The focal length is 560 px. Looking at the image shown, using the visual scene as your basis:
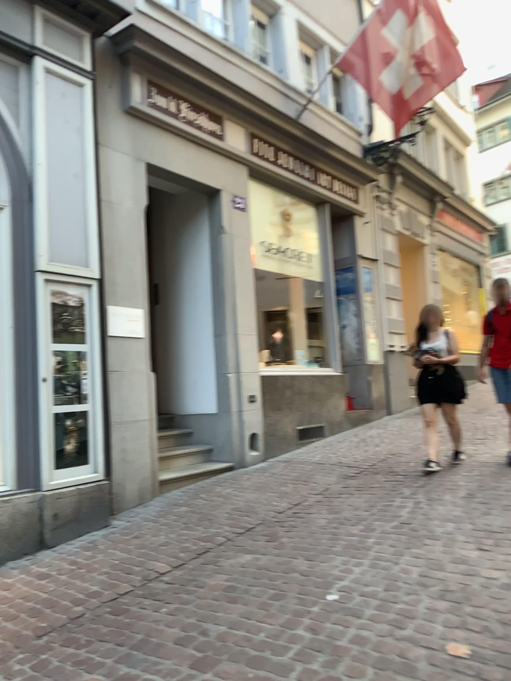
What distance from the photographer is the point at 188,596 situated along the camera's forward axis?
292cm

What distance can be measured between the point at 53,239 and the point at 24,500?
1.95 meters

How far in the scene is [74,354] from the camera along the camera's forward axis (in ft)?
14.6

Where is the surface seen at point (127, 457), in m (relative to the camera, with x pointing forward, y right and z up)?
(4.86, -1.09, -1.07)

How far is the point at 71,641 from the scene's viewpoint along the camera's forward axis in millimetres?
2600

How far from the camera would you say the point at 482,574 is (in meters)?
2.81

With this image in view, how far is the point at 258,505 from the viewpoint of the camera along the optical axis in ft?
14.7

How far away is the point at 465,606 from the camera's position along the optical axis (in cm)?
251

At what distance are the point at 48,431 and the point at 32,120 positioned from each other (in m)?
2.37

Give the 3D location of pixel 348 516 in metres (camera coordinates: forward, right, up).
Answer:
(3.93, 0.66, -1.28)

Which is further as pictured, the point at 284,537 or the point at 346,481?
the point at 346,481

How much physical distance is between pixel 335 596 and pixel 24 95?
13.5 ft

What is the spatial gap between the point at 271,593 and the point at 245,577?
28 centimetres

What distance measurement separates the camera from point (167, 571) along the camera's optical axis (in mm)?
3295

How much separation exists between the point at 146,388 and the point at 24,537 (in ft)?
5.15

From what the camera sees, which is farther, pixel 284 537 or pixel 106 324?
pixel 106 324

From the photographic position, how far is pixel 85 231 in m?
4.62

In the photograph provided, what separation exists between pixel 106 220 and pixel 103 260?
35 centimetres

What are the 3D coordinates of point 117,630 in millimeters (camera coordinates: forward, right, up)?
(2646, -645, -1397)

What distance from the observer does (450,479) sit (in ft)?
14.8
